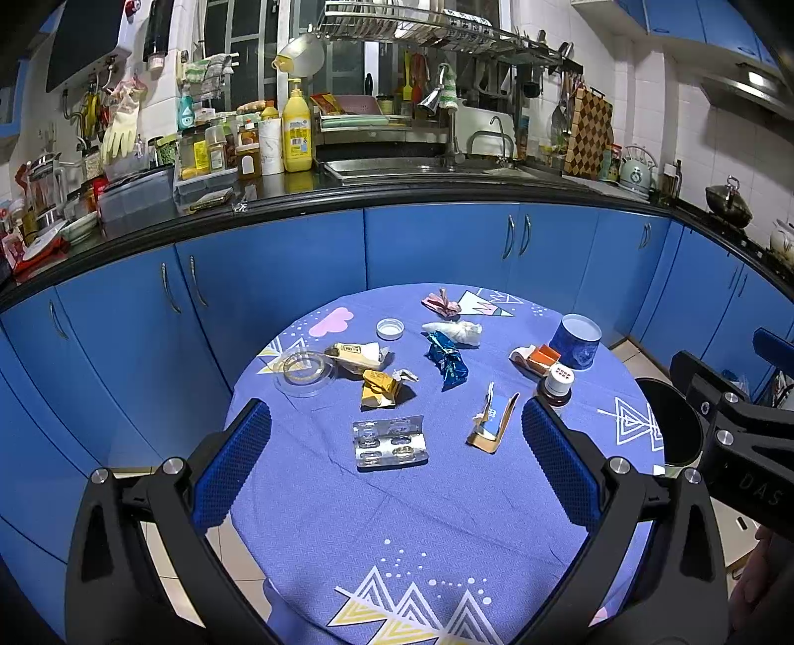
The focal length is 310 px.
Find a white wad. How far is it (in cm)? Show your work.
Position in the image: (454, 331)
Edge pixels: (422, 324), (481, 336)
Span in pixels = sqrt((481 - 422)**2 + (336 - 324)**2) = 60 px
Real span ~ 8.8 cm
Depth = focal length * real span / span in pixels = 310 * 8.8 / 60 = 45.5 cm
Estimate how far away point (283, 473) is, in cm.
27.0
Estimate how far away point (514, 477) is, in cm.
27.1
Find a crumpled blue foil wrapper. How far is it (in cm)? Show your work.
Position in the image: (448, 360)
Edge pixels: (435, 331), (457, 386)
Span in pixels = sqrt((457 - 435)**2 + (386 - 331)**2) = 59 px
Real span ~ 7.9 cm
Depth = focal length * real span / span in pixels = 310 * 7.9 / 59 = 41.5 cm
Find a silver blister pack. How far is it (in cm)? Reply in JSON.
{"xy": [390, 443], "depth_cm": 30.6}
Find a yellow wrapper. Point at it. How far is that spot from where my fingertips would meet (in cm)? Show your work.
Where the fingertips would meet: pixel (395, 398), depth ~ 13.1 cm
Yellow wrapper: pixel (380, 388), depth ~ 36.7 cm
Forward = object depth - fingertip depth = 36.7 - 13.1 = 23.6 cm
Right of the fingertips ~ -1.9 cm
Down from the fingertips ~ 5.0 cm
Distance = sqrt(forward**2 + right**2 + down**2) = sqrt(23.6**2 + (-1.9)**2 + 5.0**2) = 24.2 cm
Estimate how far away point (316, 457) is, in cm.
29.0
